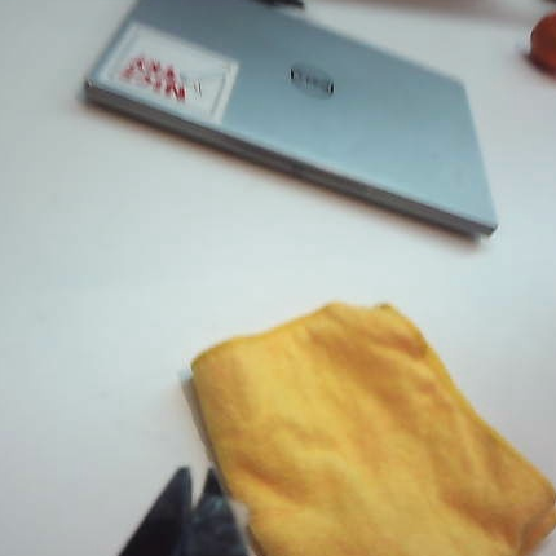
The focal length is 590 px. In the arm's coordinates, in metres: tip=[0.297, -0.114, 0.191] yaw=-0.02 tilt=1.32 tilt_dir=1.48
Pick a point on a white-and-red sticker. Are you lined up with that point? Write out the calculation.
White-and-red sticker: at (168, 73)
Where the gripper would land if lowered straight down: below the image
Offset right in the image ≈ -0.025 m
Offset up in the image ≈ 0.376 m
Image right, in the arm's axes = (cos(yaw), sin(yaw)) = (cos(-0.02), sin(-0.02)) = (1.000, -0.020)
Image up, in the arm's axes = (-sin(yaw), cos(yaw)) = (0.020, 1.000)
Move = offset right * image right + offset up * image up = -0.025 * (1.000, -0.020) + 0.376 * (0.020, 1.000) = (-0.017, 0.377) m
New position = tip + move = (0.297, -0.114) + (-0.017, 0.377) = (0.280, 0.263) m
Distance to move = sqrt((-0.017)^2 + 0.377^2) = 0.377 m
Lined up (within 0.02 m)? 0.377 >= 0.02, so no
